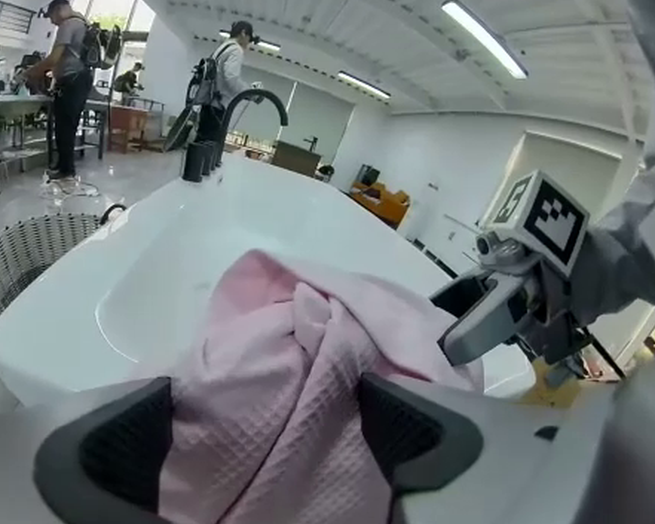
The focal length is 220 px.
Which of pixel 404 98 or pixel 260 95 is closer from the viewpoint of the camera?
pixel 260 95

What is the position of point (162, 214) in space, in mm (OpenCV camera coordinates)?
(-221, -69, 250)

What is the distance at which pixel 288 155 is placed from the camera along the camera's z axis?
2139 millimetres

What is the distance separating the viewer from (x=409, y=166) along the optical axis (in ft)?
16.448

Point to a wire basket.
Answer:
(20, 263)

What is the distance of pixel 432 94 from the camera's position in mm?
4007

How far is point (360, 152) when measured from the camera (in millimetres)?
6062

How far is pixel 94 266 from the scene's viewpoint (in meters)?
0.130

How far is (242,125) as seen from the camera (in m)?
4.992

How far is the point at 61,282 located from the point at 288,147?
7.617 ft

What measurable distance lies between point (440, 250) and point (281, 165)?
8.692 ft

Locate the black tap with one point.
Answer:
[227, 123]

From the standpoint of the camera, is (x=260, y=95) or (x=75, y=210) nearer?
(x=260, y=95)

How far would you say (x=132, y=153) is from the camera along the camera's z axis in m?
2.578

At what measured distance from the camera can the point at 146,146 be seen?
3.082 meters

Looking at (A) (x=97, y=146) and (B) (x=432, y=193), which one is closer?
(A) (x=97, y=146)

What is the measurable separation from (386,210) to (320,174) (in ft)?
7.869

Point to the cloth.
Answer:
(271,397)

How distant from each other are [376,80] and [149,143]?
15.503 feet

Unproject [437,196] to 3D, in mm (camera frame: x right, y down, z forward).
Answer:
(2106, -1222, 4180)
